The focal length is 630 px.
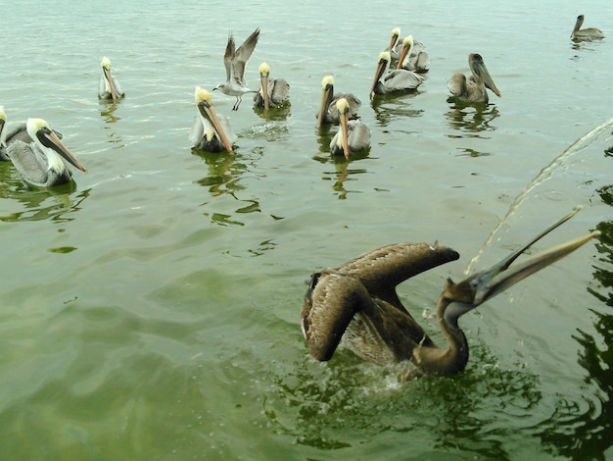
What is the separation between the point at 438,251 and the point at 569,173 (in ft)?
14.1

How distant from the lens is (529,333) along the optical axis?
4.52 meters

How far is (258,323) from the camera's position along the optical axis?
4719 mm

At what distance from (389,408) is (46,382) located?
89.1 inches

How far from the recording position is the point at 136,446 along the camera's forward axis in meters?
3.65

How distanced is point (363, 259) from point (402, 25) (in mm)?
17327

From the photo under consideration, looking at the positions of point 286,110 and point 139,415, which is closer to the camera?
point 139,415

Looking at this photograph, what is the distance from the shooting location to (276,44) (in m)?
17.0

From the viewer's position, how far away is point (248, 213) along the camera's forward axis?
6.80 metres

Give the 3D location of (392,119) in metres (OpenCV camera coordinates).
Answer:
(1.42, -1.84, 10.42)

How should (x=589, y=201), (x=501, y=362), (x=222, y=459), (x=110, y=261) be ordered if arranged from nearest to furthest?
(x=222, y=459), (x=501, y=362), (x=110, y=261), (x=589, y=201)

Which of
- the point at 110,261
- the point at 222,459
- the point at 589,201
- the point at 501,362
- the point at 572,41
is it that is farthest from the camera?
the point at 572,41

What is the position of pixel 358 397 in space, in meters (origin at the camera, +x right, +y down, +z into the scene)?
(0.33, 1.06, 3.98)

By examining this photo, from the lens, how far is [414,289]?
513cm

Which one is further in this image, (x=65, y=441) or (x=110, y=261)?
(x=110, y=261)

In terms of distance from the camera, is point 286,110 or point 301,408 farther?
point 286,110

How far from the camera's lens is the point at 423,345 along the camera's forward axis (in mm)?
4191

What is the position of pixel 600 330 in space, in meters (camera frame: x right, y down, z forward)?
(2.13, 0.72, 4.55)

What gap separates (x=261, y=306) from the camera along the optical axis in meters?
4.93

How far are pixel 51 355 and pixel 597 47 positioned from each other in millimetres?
16283

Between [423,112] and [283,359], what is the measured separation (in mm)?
7431

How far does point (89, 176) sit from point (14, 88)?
5.52 m

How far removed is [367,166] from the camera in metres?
8.24
